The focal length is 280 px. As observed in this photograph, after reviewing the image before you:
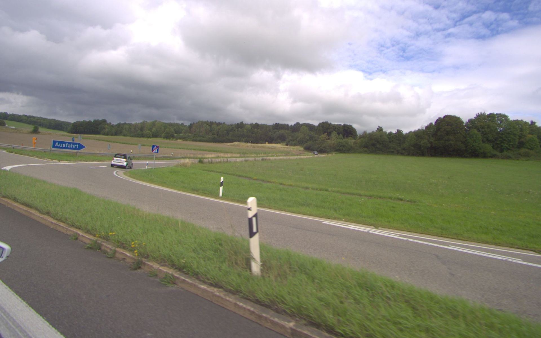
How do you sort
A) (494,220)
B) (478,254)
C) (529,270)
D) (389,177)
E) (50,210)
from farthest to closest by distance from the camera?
(389,177), (494,220), (478,254), (529,270), (50,210)

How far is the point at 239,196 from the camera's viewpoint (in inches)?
570

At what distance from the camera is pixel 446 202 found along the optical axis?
1816 cm

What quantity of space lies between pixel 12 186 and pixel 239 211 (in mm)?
6581

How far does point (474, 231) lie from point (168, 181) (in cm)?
1822

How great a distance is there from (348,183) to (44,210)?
24250 mm

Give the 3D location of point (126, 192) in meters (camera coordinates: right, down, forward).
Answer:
(-6.08, 0.64, 11.60)

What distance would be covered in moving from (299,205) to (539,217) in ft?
40.7

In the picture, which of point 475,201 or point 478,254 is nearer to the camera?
point 478,254

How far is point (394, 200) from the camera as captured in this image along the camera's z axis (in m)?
18.1

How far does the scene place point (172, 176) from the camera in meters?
23.0

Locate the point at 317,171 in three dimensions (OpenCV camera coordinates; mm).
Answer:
(6732, -734, 40909)

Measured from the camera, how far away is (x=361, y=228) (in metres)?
9.73

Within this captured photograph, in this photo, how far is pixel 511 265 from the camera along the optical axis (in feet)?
22.0

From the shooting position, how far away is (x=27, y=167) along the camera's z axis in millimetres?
17191

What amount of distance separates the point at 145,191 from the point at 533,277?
13524mm

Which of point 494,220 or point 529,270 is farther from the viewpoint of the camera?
point 494,220

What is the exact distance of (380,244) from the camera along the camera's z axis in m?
7.35

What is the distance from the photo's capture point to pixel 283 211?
11878 mm

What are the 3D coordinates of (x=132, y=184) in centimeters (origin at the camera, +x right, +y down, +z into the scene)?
(-768, 43, 1527)

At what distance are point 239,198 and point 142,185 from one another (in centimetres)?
588

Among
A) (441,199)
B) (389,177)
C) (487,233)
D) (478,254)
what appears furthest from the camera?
(389,177)

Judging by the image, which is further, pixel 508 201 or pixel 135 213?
pixel 508 201
